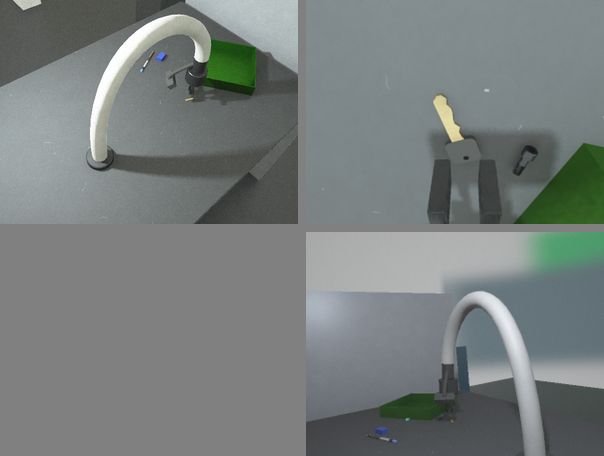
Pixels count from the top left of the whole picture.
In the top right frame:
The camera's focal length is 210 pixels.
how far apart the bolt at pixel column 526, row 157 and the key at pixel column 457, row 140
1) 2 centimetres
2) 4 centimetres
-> 2
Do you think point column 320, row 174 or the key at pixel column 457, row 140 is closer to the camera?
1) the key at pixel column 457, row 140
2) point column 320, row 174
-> 1
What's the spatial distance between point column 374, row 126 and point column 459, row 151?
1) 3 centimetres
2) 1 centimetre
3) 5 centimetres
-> 3
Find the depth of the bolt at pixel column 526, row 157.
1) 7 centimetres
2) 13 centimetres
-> 2
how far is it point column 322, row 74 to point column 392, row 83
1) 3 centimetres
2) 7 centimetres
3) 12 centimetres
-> 1
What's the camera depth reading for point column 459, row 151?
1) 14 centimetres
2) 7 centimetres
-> 1
